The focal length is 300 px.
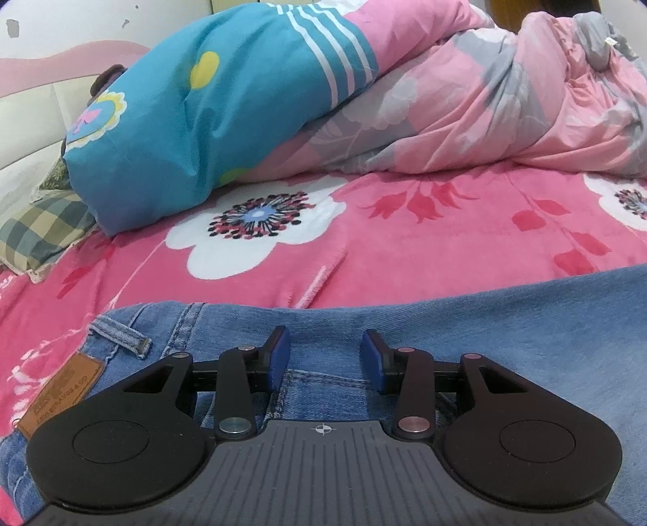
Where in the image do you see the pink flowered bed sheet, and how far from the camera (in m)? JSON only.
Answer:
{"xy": [364, 251], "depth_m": 0.261}

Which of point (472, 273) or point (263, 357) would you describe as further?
point (472, 273)

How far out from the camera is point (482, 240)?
249mm

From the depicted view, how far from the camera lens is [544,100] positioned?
33.7 cm

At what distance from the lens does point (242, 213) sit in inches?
14.78

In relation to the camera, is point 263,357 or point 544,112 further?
point 544,112

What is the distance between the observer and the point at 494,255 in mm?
227

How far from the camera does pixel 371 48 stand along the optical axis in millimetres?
312

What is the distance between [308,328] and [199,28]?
446 mm

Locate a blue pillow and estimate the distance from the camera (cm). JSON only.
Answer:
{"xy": [210, 109], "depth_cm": 31.8}

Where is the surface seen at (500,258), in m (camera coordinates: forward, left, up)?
(0.222, -0.146, 0.006)

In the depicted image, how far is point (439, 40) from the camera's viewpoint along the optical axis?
1.213ft

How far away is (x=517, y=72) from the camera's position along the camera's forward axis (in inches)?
12.51

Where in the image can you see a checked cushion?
[36, 230]

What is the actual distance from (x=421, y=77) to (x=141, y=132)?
37.7 cm

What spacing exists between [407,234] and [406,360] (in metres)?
0.194

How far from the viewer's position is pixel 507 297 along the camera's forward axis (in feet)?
0.516

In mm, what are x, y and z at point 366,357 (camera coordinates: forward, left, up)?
(125, -18, -39)

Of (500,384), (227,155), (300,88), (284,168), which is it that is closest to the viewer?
(500,384)

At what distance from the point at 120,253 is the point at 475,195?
18.07 inches
